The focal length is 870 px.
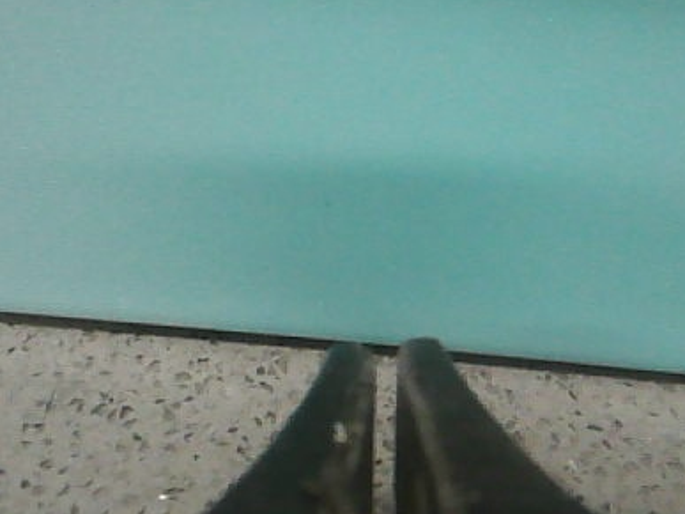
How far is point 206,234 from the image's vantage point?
0.157 m

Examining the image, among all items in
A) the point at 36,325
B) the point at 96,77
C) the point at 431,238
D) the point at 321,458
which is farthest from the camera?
the point at 36,325

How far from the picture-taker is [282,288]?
0.166 m

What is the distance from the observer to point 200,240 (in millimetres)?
158

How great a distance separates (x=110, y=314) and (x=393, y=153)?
0.069 m

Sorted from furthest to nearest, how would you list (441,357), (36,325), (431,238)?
(36,325)
(431,238)
(441,357)

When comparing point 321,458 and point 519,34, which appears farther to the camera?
point 519,34

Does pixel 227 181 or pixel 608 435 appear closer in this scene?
pixel 227 181

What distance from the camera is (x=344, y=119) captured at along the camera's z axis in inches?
5.39

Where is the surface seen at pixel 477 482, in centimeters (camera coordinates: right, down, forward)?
(1.2, 2.0, 8.0)

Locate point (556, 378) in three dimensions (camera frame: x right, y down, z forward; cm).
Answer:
(4.4, 2.5, 18.0)

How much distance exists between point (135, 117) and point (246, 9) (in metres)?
0.028

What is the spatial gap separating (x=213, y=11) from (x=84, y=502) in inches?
3.34

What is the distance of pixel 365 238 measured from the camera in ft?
0.509

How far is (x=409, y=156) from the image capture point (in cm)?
14.1

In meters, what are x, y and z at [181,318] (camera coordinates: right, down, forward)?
(-0.031, 0.012, 0.174)

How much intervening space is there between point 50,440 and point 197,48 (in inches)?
3.03

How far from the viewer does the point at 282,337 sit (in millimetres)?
182

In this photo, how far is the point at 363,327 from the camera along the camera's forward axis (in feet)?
0.567

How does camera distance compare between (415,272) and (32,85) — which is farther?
(415,272)

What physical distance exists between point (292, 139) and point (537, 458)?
76mm

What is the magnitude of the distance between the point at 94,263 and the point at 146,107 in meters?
0.039

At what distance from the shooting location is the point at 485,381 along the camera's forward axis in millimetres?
178
